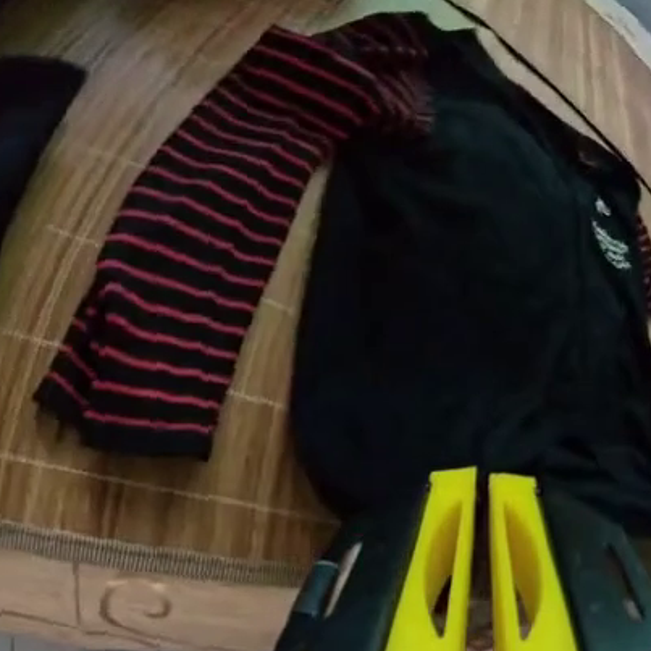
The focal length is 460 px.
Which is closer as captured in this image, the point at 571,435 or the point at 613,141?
the point at 571,435

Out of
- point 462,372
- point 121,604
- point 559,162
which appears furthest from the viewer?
point 559,162

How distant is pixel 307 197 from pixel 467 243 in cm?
19.3

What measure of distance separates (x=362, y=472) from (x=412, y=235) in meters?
0.266

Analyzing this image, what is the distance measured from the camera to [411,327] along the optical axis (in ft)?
1.513

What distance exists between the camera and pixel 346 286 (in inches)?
17.60

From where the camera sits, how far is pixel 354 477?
0.370 meters

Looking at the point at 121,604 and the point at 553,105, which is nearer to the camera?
the point at 121,604

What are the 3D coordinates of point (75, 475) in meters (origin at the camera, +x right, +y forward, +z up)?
(-0.189, 0.310, -0.091)

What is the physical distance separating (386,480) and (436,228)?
0.293 meters

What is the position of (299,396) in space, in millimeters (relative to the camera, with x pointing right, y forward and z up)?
(-22, 389, -58)

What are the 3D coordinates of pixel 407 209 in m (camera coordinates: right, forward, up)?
(0.084, 0.514, 0.131)

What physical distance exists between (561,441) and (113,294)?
0.482m

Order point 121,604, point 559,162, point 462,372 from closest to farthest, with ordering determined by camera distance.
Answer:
point 121,604 < point 462,372 < point 559,162

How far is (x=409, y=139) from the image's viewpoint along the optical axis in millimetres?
516

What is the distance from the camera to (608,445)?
20.27 inches

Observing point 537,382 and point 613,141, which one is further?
point 613,141

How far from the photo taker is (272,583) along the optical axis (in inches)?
13.09

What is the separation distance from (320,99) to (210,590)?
46.8 centimetres

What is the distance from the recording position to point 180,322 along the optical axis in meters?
0.365

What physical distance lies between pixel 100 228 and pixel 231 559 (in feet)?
0.954

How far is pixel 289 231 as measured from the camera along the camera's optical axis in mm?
452

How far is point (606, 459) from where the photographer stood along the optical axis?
48.4 centimetres
